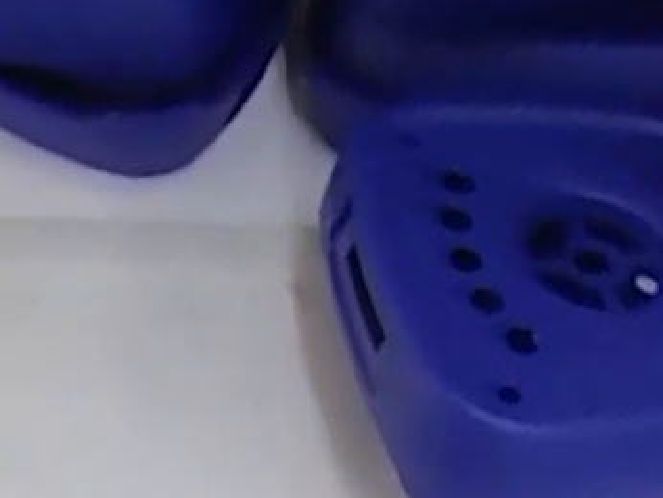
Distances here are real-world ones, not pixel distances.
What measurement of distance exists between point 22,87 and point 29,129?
2.1 centimetres

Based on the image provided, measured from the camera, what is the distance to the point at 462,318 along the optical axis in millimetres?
415

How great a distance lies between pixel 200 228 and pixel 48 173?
0.066m

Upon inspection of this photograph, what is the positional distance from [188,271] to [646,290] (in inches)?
6.78

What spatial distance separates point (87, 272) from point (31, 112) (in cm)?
7.3

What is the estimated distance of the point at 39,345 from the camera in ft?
1.518

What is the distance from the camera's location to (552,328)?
1.380 ft

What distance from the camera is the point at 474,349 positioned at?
0.407 m

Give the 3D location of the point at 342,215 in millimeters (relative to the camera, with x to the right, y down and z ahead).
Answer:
(4, -12, 466)

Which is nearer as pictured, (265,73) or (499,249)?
(499,249)

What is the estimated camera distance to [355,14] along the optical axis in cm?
57.0

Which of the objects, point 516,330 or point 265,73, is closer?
point 516,330

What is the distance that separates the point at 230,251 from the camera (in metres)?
0.503

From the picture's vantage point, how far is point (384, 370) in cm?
41.4

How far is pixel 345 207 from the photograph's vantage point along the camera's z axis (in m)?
0.465

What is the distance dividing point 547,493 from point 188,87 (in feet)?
0.756

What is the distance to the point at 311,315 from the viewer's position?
1.618 ft

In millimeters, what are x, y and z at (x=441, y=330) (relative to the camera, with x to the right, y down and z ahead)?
(35, 26, 410)

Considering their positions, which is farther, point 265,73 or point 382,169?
point 265,73

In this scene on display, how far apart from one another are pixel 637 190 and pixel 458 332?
10.4cm

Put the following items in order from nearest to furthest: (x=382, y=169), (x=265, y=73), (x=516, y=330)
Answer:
(x=516, y=330), (x=382, y=169), (x=265, y=73)

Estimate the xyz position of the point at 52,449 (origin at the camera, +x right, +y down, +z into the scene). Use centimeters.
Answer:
(-9.6, 6.9, 43.1)

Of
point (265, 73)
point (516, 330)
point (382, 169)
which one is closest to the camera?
point (516, 330)
